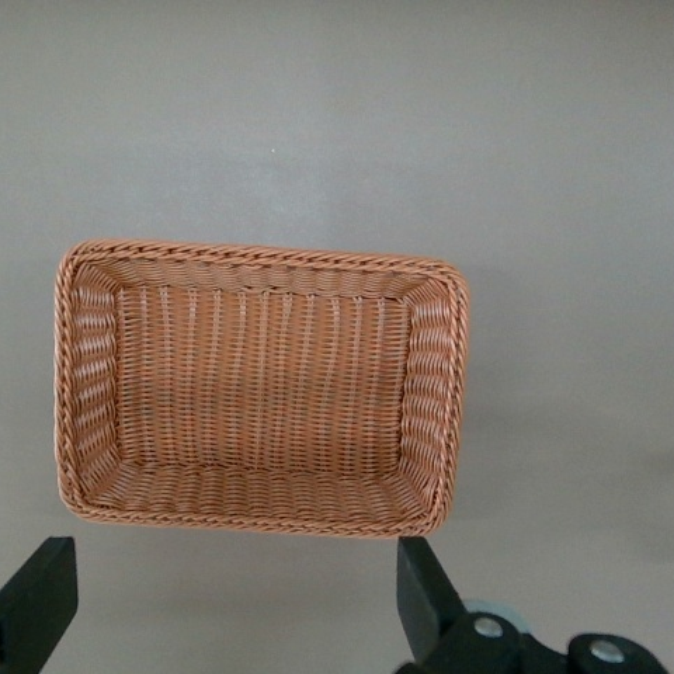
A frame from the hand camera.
Measured only along the gripper's pointing direction, how far away from the fingertips is the brown wicker basket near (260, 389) (inches)? Reply in plain English.
Answer:
14 inches from the fingertips.
